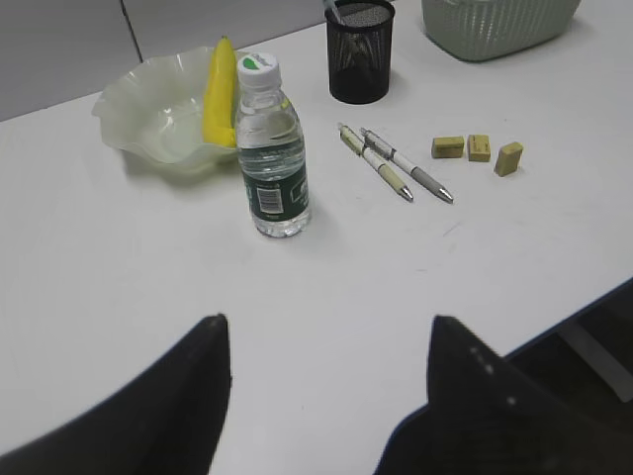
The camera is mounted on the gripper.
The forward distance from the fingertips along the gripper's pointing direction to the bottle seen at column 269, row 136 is 28.5 centimetres.
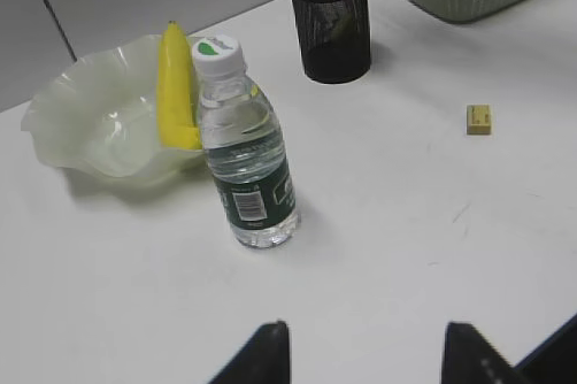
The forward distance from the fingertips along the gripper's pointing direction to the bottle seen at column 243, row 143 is 28.0 centimetres.
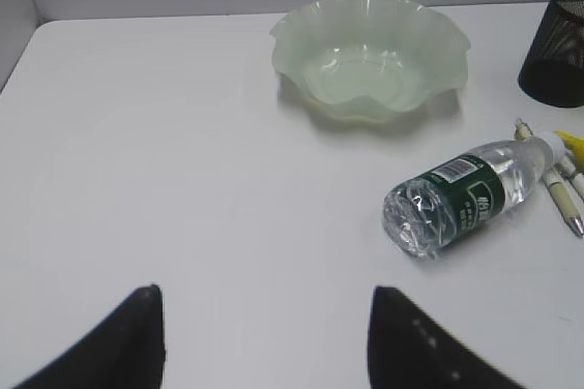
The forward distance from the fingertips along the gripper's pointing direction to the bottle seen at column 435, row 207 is 26.0 centimetres.
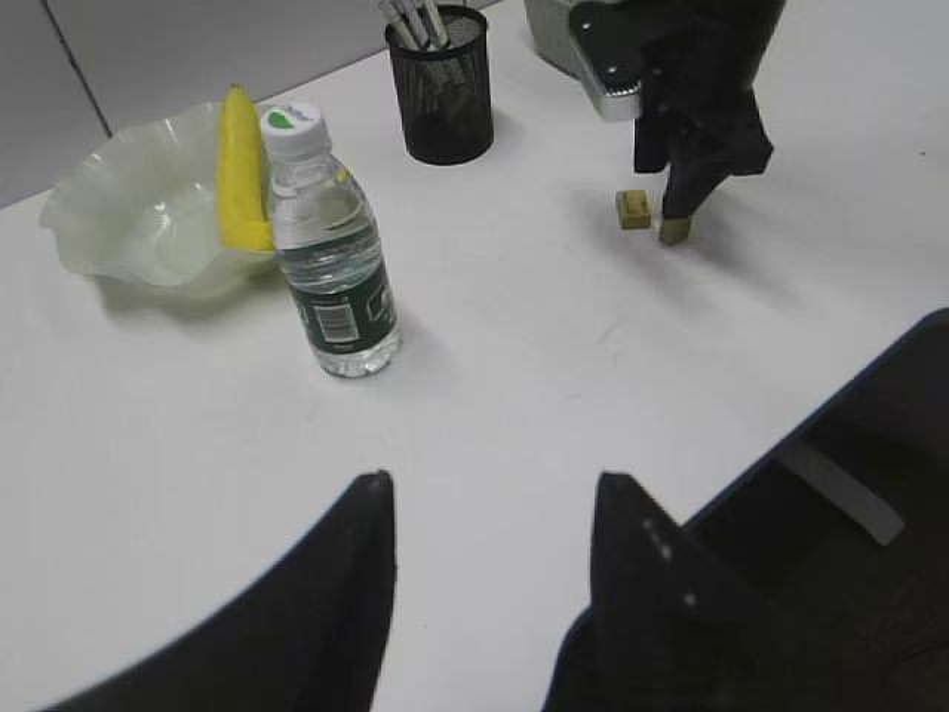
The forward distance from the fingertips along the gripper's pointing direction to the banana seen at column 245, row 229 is 40.4 centimetres.
